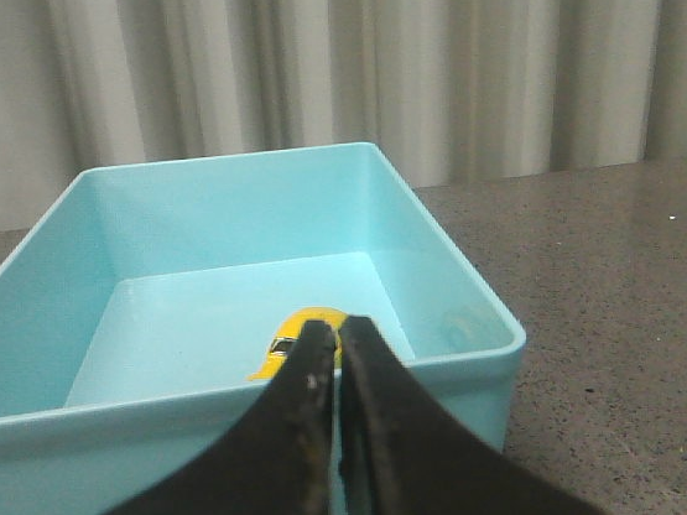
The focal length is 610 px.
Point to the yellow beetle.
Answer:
(293,324)

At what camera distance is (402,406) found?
8.0 centimetres

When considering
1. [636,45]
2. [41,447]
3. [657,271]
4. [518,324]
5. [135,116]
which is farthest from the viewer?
[636,45]

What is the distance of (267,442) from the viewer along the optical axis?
0.232ft

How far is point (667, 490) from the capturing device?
30.8 centimetres

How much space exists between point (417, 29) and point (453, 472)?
0.652 metres

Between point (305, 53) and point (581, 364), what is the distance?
0.430 meters

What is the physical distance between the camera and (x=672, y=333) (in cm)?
42.7

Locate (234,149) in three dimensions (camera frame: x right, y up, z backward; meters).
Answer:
(-0.122, 0.121, -0.675)

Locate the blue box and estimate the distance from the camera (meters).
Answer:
(456,255), 0.311 meters

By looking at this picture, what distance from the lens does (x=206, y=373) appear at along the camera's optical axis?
1.311 ft

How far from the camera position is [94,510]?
0.242 m

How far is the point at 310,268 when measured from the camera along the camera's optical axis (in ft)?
1.731

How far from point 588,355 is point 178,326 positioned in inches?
11.21

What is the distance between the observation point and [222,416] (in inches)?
9.03

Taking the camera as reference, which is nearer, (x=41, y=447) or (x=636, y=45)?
(x=41, y=447)

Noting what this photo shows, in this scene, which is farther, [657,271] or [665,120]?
[665,120]

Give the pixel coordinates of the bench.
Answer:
[630,268]

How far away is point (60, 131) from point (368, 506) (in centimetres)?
67.5

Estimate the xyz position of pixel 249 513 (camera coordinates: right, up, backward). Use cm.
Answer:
(-0.8, -2.2, -5.5)
